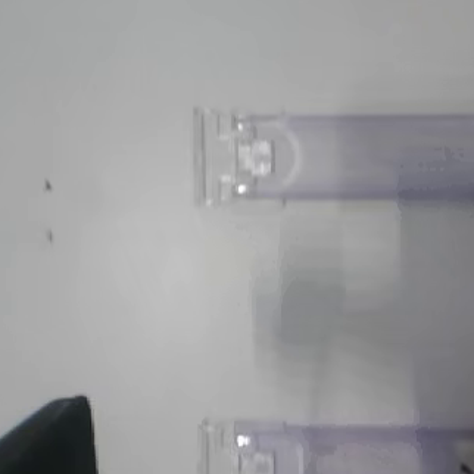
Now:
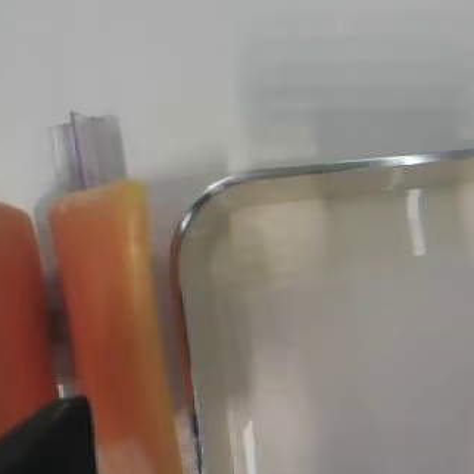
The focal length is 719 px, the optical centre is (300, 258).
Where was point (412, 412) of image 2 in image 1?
out of view
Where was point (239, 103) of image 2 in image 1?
out of view
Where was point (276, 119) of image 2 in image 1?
out of view
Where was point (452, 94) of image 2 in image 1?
out of view
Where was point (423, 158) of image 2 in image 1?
out of view
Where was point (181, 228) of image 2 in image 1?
out of view
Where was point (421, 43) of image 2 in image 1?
out of view
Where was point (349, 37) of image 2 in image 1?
out of view
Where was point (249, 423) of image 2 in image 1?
out of view
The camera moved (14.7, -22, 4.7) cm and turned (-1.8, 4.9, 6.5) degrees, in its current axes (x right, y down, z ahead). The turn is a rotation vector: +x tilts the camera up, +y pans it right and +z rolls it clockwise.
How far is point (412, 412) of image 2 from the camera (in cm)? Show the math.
Match in image 1: out of view, so can't triangulate
Depth by eye ≈ 25.6 cm
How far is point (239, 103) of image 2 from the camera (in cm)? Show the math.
Match in image 1: out of view, so can't triangulate
Depth by eye ≈ 23.9 cm
